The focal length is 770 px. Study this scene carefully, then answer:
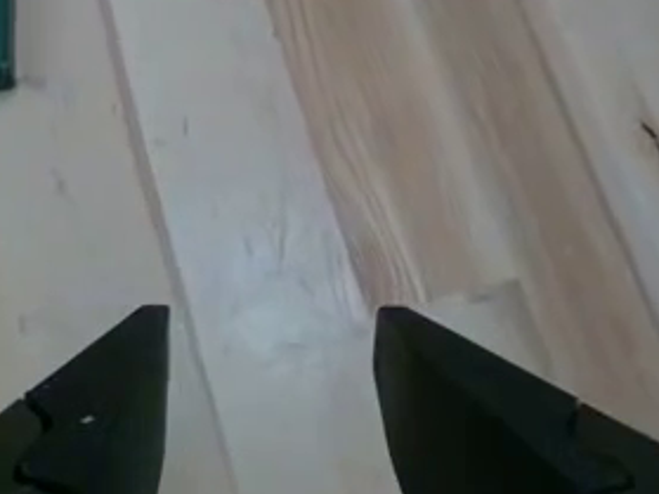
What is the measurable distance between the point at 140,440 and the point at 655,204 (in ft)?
0.630

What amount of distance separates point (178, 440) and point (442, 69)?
0.416 ft

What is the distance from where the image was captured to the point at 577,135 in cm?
23.3

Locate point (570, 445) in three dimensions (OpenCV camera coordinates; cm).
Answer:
(2.0, 1.7, 7.0)

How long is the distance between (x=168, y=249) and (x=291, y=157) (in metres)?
0.042

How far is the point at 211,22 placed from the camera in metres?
0.209

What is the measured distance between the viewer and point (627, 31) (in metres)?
0.250

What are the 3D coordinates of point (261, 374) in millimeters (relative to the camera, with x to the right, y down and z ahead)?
(-17, 31, 187)

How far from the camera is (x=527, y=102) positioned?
23.1 cm

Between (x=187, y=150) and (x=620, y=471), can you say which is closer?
(x=620, y=471)

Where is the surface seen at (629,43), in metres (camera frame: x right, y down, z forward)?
(0.090, -0.062, 0.249)

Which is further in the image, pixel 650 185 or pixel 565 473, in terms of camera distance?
pixel 650 185

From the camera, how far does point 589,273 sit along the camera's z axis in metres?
0.222

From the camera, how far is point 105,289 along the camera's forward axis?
18.1 cm

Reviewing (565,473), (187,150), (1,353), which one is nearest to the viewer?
(565,473)

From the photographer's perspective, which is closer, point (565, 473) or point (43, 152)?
point (565, 473)

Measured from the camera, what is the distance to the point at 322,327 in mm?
195

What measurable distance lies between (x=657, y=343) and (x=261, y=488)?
114mm

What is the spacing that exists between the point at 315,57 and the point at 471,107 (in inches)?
1.84

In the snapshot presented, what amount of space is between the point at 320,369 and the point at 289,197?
0.045 meters

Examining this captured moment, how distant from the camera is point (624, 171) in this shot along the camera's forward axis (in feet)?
0.769

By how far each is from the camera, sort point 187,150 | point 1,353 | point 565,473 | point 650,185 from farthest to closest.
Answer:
point 650,185 > point 187,150 > point 1,353 > point 565,473

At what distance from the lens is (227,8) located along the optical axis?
211 mm
